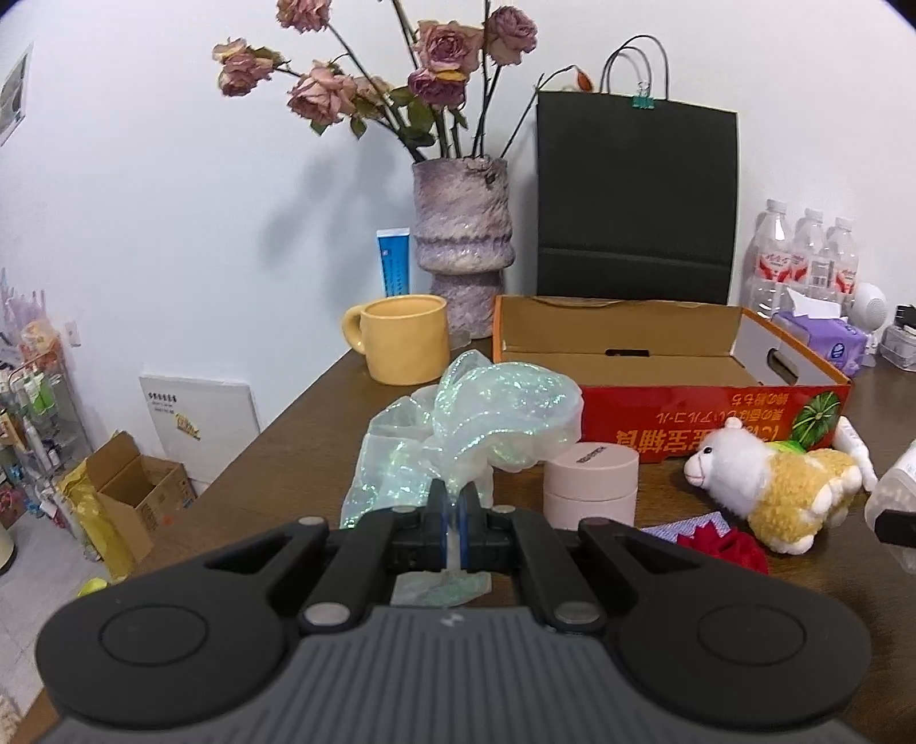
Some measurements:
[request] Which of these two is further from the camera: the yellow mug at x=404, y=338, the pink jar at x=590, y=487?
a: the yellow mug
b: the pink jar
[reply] a
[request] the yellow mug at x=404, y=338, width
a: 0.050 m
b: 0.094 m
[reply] b
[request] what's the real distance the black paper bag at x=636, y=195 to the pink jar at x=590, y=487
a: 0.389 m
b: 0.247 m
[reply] a
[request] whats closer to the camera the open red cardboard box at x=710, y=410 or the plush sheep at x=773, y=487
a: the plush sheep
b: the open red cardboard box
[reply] a
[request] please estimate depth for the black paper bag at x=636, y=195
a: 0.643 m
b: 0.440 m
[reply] b
